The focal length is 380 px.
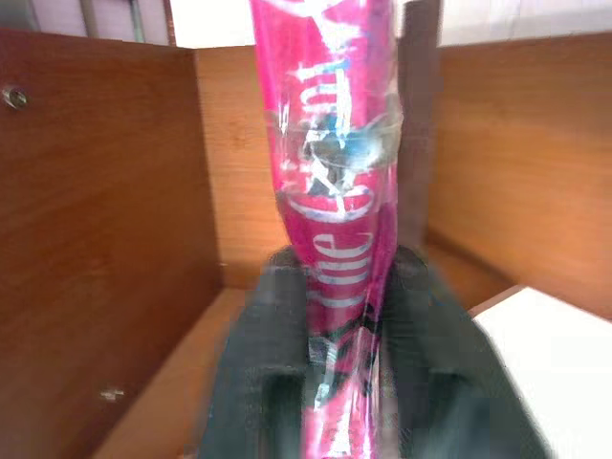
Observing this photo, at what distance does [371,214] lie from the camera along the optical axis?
2.73 inches

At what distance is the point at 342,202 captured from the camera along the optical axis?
6.7cm

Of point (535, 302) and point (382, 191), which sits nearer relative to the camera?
point (382, 191)

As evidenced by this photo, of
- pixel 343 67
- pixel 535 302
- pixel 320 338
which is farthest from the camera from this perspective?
pixel 535 302

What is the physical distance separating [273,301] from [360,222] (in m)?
0.021

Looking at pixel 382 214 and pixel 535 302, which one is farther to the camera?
pixel 535 302

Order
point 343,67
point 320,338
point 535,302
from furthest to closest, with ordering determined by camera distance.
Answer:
point 535,302
point 320,338
point 343,67

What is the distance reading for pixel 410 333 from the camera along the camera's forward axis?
0.208ft

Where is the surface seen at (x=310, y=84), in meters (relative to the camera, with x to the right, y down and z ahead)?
(0.001, -0.024, 0.061)

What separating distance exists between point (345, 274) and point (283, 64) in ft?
0.130

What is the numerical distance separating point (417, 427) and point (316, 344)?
2.6 cm

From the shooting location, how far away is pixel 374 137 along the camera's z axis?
0.064m

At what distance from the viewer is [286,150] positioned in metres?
0.067

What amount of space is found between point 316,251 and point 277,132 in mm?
23

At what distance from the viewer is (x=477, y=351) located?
62 millimetres

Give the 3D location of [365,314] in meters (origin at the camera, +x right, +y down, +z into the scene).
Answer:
(0.013, 0.018, 0.080)

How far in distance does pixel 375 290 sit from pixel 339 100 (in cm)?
3.8

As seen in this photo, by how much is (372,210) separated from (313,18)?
0.033 metres

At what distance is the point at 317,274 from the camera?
0.244 ft

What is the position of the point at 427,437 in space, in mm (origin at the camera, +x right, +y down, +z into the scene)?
(21, 35, 63)

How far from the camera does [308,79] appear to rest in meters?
0.061

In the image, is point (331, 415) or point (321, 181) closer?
point (321, 181)

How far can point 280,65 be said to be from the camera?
0.062 m
